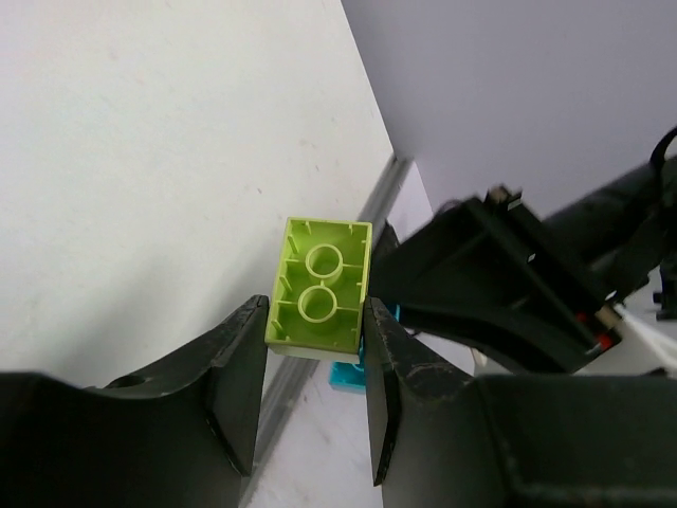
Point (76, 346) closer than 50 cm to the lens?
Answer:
yes
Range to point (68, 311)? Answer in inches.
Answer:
approx. 9.9 in
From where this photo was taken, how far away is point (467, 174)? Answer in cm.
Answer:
approx. 75.6 cm
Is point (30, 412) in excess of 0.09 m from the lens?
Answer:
no
